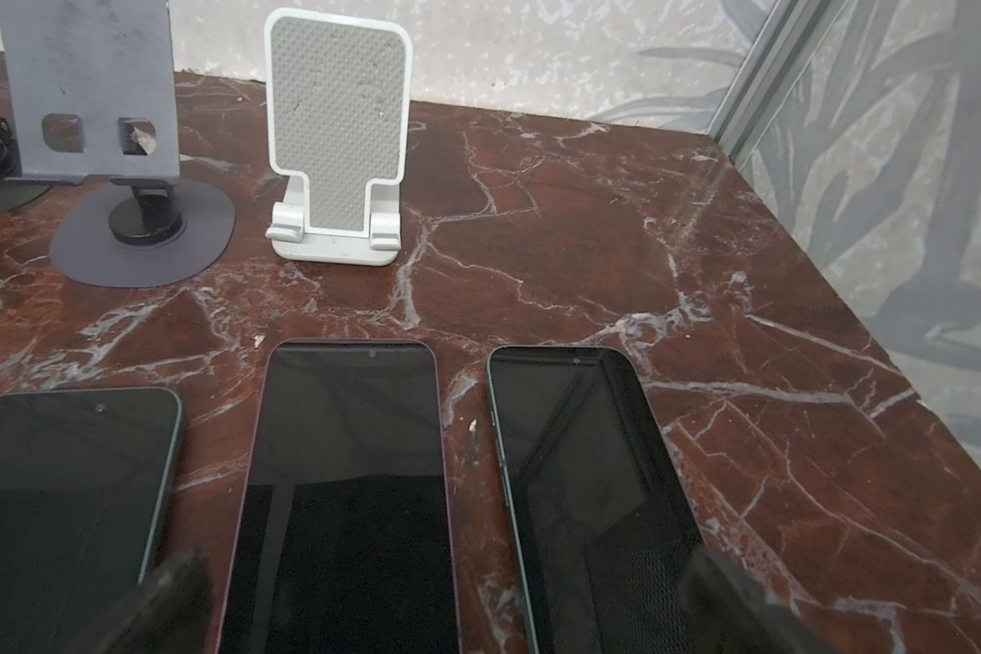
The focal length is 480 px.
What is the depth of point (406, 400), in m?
0.196
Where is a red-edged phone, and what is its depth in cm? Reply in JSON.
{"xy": [347, 457], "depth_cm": 17.7}
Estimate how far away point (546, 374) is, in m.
0.215
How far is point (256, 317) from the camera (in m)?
0.225
